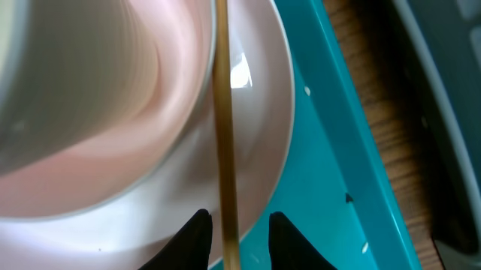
After a pan to centre the plate at [110, 237] that stops halfway, on which side of centre does the plate at [110, 237] remain, left or right?
A. right B. left
B
Would you be wrong to say the plate at [110, 237] is in neither the centre nor the left of the picture?
A. yes B. no
A
